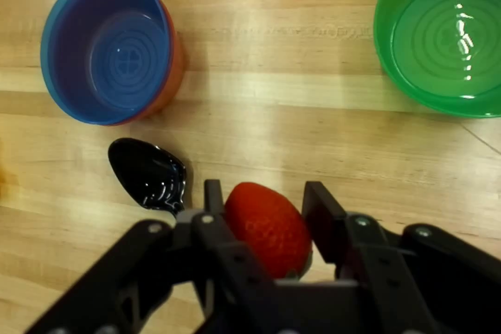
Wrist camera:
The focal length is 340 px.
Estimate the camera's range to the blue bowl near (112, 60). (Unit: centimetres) Approximately 31.4 centimetres.
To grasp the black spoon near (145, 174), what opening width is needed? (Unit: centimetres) Close to 6.7 centimetres.
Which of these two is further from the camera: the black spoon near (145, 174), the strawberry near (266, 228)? The black spoon, by depth.
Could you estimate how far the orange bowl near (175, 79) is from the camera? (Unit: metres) Roughly 0.286 metres.
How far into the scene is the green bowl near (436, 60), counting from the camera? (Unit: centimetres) Depth: 24.3 centimetres.
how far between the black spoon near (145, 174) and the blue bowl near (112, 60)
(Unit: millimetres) Around 111 millimetres, point to point.
